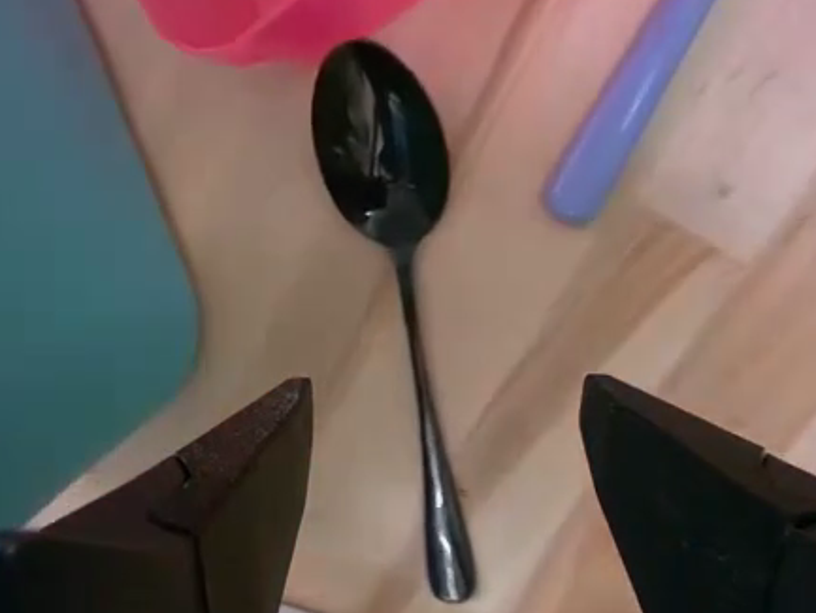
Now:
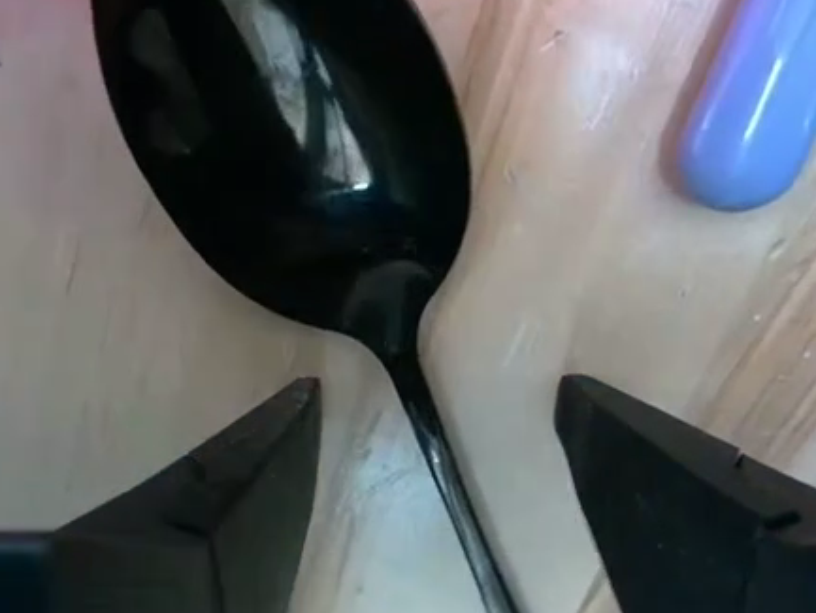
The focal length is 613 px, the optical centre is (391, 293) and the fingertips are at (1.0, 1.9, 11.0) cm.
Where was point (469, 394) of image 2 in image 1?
[432, 297]
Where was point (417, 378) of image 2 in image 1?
[408, 285]
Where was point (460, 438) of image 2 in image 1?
[425, 329]
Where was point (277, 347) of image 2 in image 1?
[346, 256]
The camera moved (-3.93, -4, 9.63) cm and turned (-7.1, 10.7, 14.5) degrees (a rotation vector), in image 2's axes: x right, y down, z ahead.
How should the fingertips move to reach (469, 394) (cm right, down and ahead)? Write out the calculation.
Match in image 1: (432, 297)
Lens distortion: small
With the camera's turn undone = (432, 297) rotated by (7.1, -10.7, -14.5) degrees = (308, 225)
Disparity in y = 225 - 394 = -169 px
Pixels from centre = 225 - 293 = -68 px
Depth = (focal length * move down - pixels from centre * move ahead) / disparity = (613 * (-4) - (-68) * 9.63) / (-169) = (-2452 - (-654.84)) / (-169) = -1797.16 / (-169) = 10.6 cm
Right of the camera = (x - centre x) * depth / focal length = (469 - 391) * 10.6 / 613 = 1.3 cm
Down from the camera = (y - centre y) * depth / focal length = (394 - 293) * 10.6 / 613 = 1.7 cm
Offset = (right, down, depth) - fingertips = (1.3, 1.7, 10.6) - (1.0, 1.9, 11.0) = (0.3, -0.2, -0.4) cm
Between the fingers? yes
